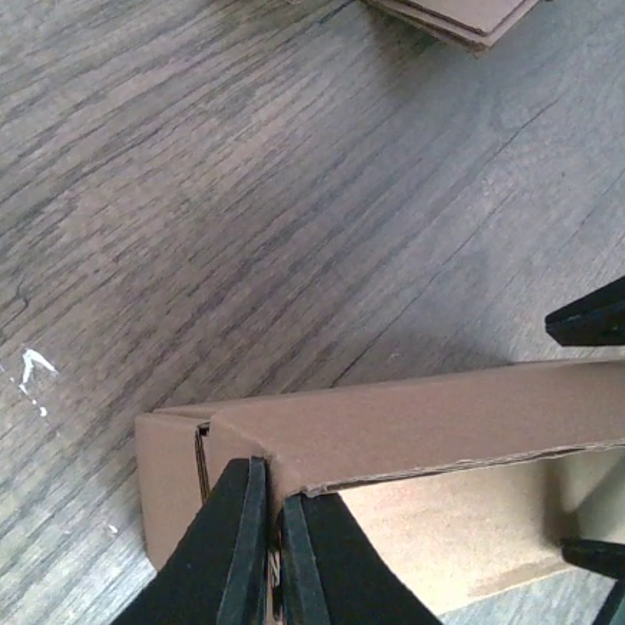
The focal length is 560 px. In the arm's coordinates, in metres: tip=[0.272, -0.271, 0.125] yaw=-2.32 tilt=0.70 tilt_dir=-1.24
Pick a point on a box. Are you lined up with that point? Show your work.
Box: pixel (412, 446)
Going straight down, the gripper lands at: (273, 490)
Gap right in the image ~ 0.024 m
Gap up in the image ~ 0.007 m
Image right, in the arm's axes = (cos(yaw), sin(yaw)) = (cos(-2.32), sin(-2.32)) = (-0.681, -0.732)
Image up, in the arm's axes = (-sin(yaw), cos(yaw)) = (0.732, -0.681)
Move = gap right * image right + gap up * image up = 0.024 * (-0.681, -0.732) + 0.007 * (0.732, -0.681) = (-0.011, -0.022) m
New position = tip + move = (0.272, -0.271) + (-0.011, -0.022) = (0.261, -0.293) m
Distance to move = sqrt((-0.011)**2 + (-0.022)**2) = 0.025 m
Lined up (within 0.02 m)? 0.025 >= 0.02, so no
